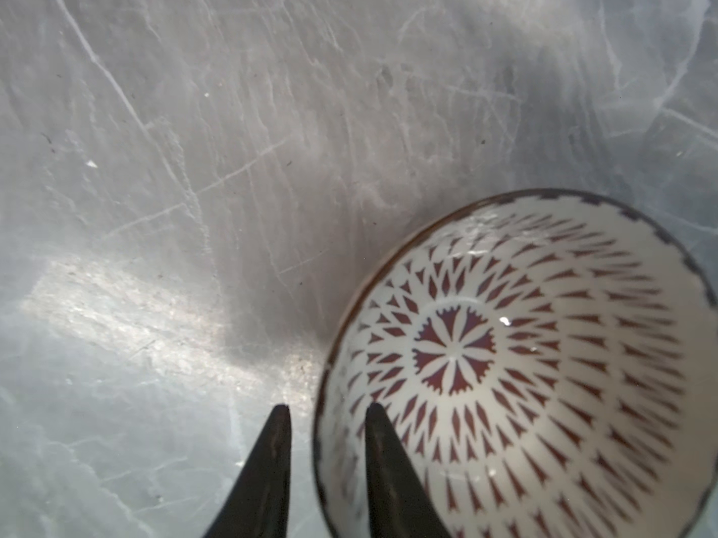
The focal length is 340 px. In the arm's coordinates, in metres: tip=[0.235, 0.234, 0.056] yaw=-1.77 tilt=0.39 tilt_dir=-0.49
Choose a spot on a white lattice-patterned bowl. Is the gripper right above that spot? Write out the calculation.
White lattice-patterned bowl: pixel (537, 354)
Going straight down, the gripper lands at: (318, 353)
Gap right in the picture ≈ 0.076 m
Gap up in the picture ≈ 0.007 m
Picture right, in the arm's axes = (cos(yaw), sin(yaw)) = (cos(-1.77), sin(-1.77)) = (-0.198, -0.980)
Picture up, in the arm's axes = (-sin(yaw), cos(yaw)) = (0.980, -0.198)
Move = gap right · picture right + gap up · picture up = 0.076 · (-0.198, -0.980) + 0.007 · (0.980, -0.198) = (-0.008, -0.076) m
Goal = tip + move = (0.235, 0.234) + (-0.008, -0.076) = (0.227, 0.158) m
Distance to move = √((-0.008)² + (-0.076)²) = 0.076 m
Lined up (within 0.02 m)? 0.076 ≥ 0.02, so no
